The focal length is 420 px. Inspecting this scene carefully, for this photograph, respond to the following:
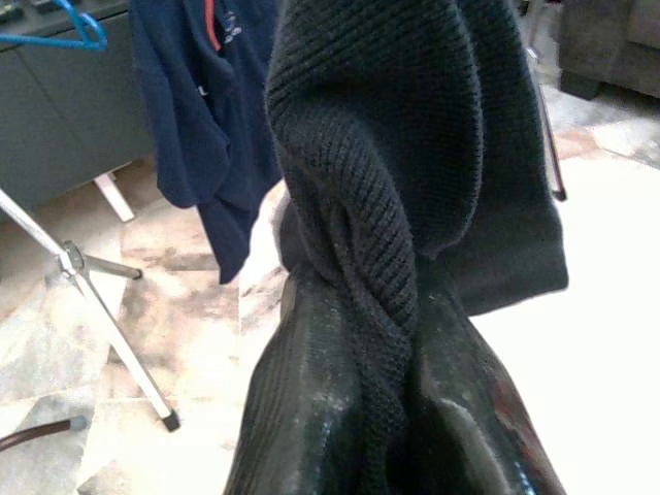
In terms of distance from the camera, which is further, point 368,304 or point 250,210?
point 250,210

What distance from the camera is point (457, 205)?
3.15 inches

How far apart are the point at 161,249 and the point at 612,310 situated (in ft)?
3.531

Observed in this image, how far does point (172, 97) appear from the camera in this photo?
506 millimetres

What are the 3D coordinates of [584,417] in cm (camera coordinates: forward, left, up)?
(74.3, -44.8, -30.8)

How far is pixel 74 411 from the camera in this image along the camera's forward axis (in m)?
0.834

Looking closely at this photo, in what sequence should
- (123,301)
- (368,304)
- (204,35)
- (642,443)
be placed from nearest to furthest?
(368,304) < (204,35) < (642,443) < (123,301)

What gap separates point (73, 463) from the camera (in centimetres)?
77.3

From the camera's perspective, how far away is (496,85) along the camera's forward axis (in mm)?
73

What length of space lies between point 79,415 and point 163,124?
26.06 inches

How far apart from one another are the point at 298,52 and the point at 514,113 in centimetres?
4.2

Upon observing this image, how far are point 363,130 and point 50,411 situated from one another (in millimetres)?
1034

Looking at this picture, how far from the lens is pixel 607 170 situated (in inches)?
43.96

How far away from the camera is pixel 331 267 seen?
0.068 meters

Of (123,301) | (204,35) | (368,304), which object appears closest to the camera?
(368,304)

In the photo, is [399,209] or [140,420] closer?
[399,209]

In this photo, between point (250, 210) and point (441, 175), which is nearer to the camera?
point (441, 175)

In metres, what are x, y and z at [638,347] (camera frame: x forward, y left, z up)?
(0.812, -0.597, -0.198)

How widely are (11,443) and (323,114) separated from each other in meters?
0.970

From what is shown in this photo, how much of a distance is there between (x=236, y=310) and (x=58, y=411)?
403mm

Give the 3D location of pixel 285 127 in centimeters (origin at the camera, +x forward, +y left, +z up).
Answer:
(6.5, 0.8, 1.9)

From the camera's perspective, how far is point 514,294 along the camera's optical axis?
0.112m

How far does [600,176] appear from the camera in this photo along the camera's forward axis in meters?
1.103
